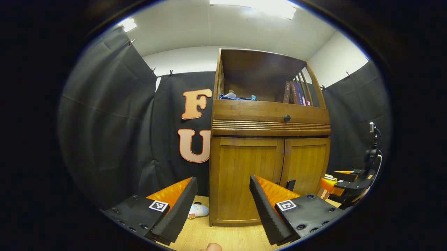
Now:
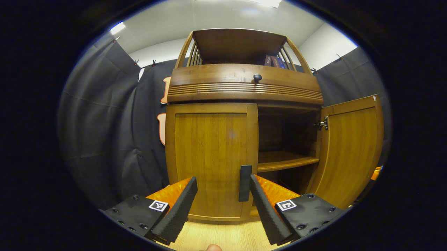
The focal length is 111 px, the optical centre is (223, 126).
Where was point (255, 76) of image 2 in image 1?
[285, 117]
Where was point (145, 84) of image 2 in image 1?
[162, 95]
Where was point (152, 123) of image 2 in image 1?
[171, 136]
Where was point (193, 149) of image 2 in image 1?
[234, 173]
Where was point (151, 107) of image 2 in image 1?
[170, 120]
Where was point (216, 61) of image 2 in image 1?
[238, 82]
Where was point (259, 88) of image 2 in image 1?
[287, 126]
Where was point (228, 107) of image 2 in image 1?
[264, 142]
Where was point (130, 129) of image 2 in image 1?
[148, 141]
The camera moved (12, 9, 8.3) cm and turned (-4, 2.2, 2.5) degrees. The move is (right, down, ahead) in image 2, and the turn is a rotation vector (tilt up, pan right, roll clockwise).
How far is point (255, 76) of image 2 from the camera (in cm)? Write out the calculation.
In image 1: (285, 117)
Lens distortion: too large to triangulate
Depth by eye ≈ 28.5 cm
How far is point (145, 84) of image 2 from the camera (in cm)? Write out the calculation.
In image 1: (162, 95)
Lens distortion: too large to triangulate
Depth by eye ≈ 83.5 cm
